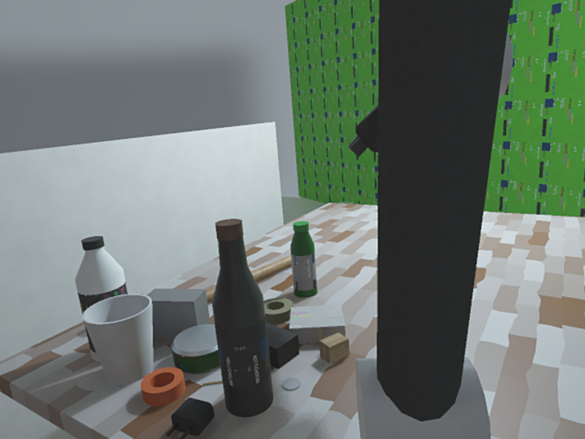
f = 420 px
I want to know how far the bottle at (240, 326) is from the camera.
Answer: 46.7 cm.
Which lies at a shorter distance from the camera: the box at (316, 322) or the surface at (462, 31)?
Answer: The surface at (462, 31).
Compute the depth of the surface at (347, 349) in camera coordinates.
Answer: 60.0 cm.
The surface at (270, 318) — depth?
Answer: 70.6 cm.
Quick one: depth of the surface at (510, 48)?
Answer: 45.3 cm.
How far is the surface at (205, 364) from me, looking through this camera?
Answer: 58.1 cm.
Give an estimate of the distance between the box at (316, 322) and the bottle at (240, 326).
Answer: 20.7 cm.
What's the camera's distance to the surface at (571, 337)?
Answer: 60.3 cm.
